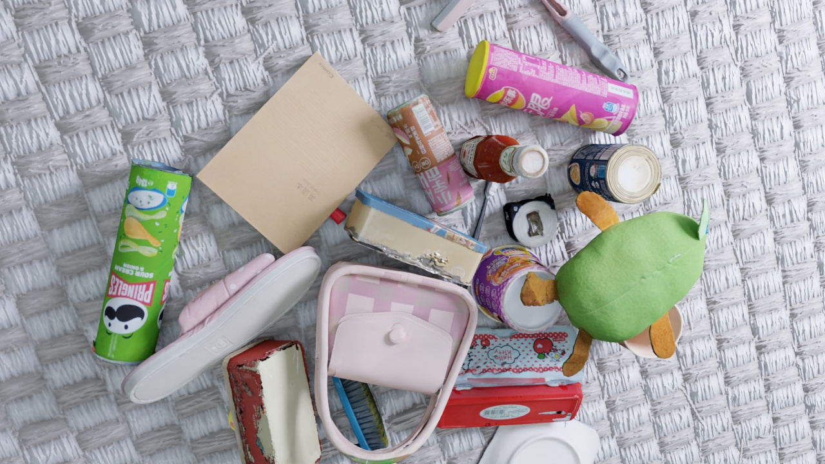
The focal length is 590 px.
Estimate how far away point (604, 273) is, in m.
0.65
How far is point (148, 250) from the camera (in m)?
0.66
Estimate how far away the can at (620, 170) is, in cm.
75.8
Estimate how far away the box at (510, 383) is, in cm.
80.7
